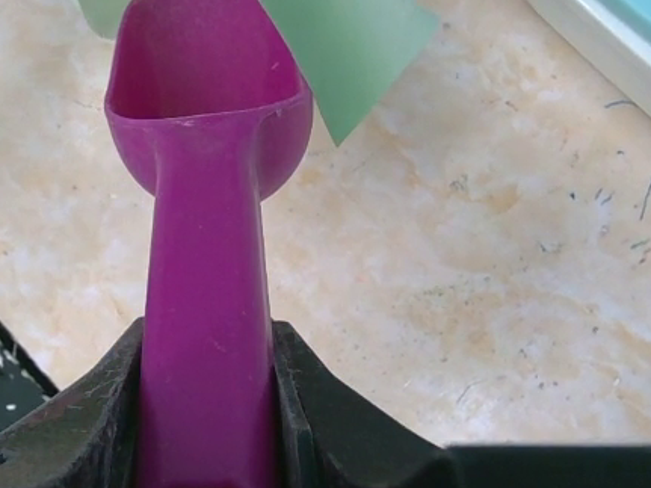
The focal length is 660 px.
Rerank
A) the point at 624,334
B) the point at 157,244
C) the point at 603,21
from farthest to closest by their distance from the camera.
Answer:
the point at 624,334 > the point at 603,21 > the point at 157,244

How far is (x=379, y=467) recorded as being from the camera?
0.070 metres

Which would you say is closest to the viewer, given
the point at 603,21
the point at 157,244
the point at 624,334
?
the point at 157,244

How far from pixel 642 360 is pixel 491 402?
85 mm

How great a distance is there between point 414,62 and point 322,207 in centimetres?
10.3

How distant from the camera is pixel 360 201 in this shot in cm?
39.9

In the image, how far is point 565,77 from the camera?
397 millimetres

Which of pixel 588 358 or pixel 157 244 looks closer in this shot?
pixel 157 244

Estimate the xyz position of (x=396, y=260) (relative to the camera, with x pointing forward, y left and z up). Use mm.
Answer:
(396, -40, -10)

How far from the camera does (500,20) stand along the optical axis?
401 millimetres

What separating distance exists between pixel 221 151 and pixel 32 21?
1.141 ft

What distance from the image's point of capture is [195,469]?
9.4 centimetres

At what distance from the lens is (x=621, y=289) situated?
39.0 cm

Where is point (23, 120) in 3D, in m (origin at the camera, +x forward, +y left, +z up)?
(0.412, 0.201, 0.083)

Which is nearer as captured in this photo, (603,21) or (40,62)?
(603,21)

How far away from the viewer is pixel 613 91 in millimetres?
395

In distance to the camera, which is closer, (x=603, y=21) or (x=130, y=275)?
(x=603, y=21)

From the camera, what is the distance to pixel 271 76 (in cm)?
20.2

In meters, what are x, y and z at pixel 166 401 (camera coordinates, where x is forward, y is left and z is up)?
(0.101, 0.025, -0.025)

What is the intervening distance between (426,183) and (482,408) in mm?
134

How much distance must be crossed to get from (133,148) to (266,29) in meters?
0.070

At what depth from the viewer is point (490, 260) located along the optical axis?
394mm

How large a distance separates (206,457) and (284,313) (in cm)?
30.3
